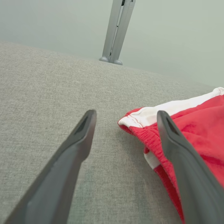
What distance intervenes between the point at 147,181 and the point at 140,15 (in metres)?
0.599

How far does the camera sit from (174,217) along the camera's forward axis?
5.27 inches

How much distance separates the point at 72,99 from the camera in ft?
0.694

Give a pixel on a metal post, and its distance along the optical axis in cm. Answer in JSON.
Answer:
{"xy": [117, 31], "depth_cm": 59.0}

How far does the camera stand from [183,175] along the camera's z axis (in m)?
0.067

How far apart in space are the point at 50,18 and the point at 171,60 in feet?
1.752

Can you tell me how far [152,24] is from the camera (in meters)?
0.579

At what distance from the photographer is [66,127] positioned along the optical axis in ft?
0.577

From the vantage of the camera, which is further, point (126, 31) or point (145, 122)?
point (126, 31)

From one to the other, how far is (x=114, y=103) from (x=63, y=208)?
0.558 ft

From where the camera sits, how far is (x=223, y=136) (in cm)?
21.0

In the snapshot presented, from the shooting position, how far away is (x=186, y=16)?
565mm

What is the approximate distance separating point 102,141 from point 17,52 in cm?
23.5

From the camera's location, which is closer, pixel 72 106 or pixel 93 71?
pixel 72 106

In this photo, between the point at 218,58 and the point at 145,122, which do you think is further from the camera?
the point at 218,58

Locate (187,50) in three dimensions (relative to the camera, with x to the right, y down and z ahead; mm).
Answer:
(350, -286, 662)

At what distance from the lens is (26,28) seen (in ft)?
1.834

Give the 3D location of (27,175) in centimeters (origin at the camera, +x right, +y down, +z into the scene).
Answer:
(-7.1, 5.4, 13.3)
